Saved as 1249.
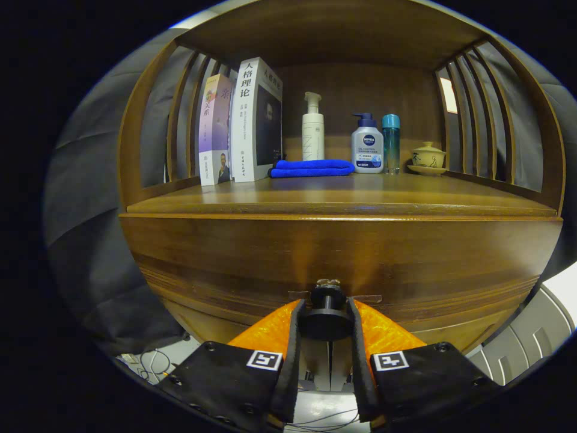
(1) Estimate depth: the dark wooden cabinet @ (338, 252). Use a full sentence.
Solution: The dark wooden cabinet @ (338, 252) appears at a camera distance of 127 mm.
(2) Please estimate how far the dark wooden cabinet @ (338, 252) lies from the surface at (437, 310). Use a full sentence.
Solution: The vector from the dark wooden cabinet @ (338, 252) to the surface at (437, 310) has a length of 116 mm.
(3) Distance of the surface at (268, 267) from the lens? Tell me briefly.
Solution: The depth at the surface at (268, 267) is 146 mm.
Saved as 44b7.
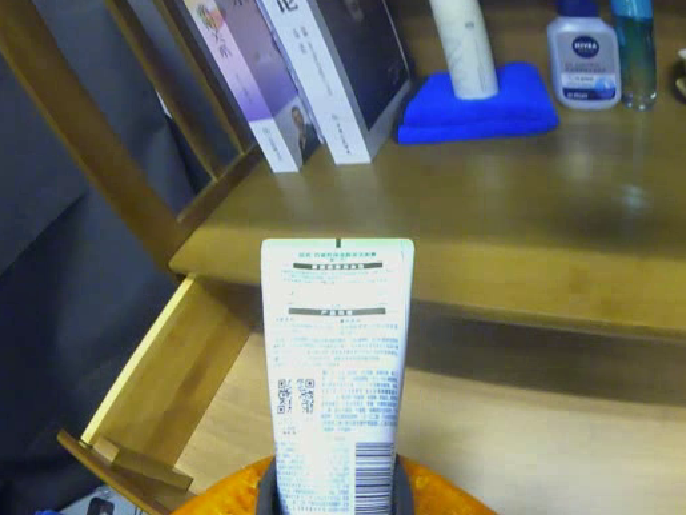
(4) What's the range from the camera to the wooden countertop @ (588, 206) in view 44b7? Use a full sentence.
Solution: The range from the camera to the wooden countertop @ (588, 206) in view 44b7 is 246 mm.
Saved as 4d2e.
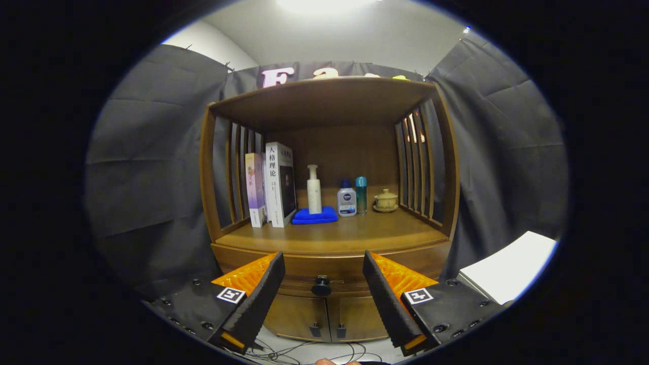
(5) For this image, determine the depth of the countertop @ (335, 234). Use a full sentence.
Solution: The distance between the lens and the countertop @ (335, 234) is 378 mm.
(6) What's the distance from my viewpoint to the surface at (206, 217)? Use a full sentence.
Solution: The estimated depth of the surface at (206, 217) from the camera is 301 mm.
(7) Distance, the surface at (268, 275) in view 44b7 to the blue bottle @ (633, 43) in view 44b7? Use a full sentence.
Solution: Taking depth into account, the surface at (268, 275) in view 44b7 and the blue bottle @ (633, 43) in view 44b7 are 372 mm apart.
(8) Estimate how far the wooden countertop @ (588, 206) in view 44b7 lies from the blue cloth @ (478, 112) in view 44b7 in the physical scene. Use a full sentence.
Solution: As the crow flies, the blue cloth @ (478, 112) in view 44b7 to the wooden countertop @ (588, 206) in view 44b7 is 142 mm.
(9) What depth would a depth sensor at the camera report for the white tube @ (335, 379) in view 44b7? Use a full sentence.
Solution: From where the picture was taken, the white tube @ (335, 379) in view 44b7 is about 103 mm away.
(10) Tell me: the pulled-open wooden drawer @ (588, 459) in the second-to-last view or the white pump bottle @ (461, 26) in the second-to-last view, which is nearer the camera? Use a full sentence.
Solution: Out of the pulled-open wooden drawer @ (588, 459) in the second-to-last view and the white pump bottle @ (461, 26) in the second-to-last view, closest to the camera is the pulled-open wooden drawer.
